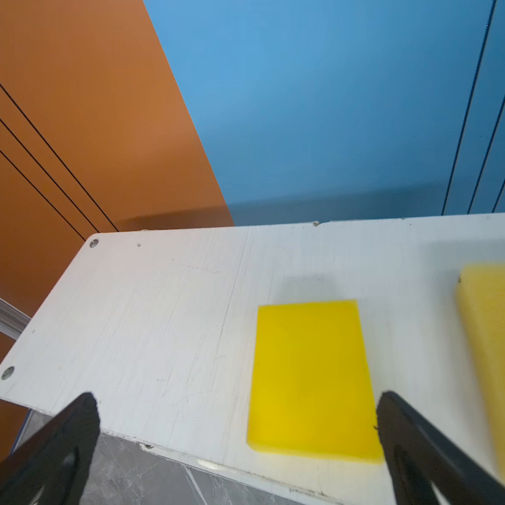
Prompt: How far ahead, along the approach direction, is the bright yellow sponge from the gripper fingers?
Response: 59mm

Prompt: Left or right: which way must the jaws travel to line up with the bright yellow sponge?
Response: Right

